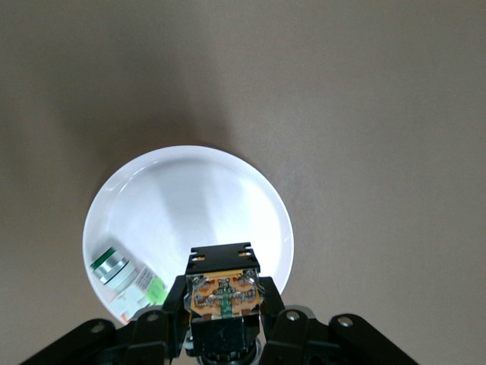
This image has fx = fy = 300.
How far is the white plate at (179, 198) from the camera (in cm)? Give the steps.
Actual size ≈ 17.7 cm
Edges: (82, 245), (285, 208)
Apparent size = √((285 − 82)² + (245 − 208)²) = 206 px
Depth = focal length × actual size ÷ apparent size = 300 × 17.7 ÷ 206 = 25.8 cm
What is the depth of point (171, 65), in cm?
24.9
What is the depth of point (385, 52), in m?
0.258
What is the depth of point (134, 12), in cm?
24.0
